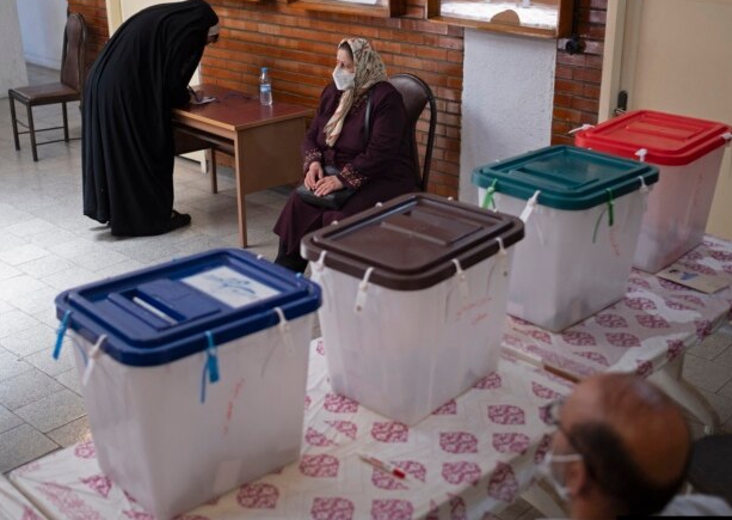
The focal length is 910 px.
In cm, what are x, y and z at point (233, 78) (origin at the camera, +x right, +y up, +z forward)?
(-88, 121, 604)

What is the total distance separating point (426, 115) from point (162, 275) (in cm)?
327

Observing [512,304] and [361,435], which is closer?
[361,435]

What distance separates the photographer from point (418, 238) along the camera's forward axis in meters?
2.04

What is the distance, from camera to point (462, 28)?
4624 mm

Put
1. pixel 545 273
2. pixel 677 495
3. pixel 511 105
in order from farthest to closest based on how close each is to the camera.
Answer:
pixel 511 105, pixel 545 273, pixel 677 495

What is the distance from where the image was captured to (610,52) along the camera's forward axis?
401 centimetres

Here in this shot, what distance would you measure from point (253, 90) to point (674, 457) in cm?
493

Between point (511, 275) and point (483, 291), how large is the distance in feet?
1.24

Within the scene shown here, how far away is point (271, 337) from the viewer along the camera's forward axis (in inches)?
68.5

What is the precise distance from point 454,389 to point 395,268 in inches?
15.9

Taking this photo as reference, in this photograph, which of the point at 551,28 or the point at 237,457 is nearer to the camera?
the point at 237,457

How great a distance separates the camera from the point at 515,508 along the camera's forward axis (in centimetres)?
296

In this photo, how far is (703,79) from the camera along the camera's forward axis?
3802 millimetres

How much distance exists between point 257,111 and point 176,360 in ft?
12.5

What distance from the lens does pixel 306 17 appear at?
535 cm

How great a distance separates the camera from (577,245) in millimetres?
2323

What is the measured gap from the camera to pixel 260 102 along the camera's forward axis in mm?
5470

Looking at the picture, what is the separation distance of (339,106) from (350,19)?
1.07 metres

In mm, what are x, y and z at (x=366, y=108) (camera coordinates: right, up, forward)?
(0, 699, 4188)

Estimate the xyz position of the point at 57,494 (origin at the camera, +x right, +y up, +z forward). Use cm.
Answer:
(-62, -47, 184)

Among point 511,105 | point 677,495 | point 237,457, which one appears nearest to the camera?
point 677,495
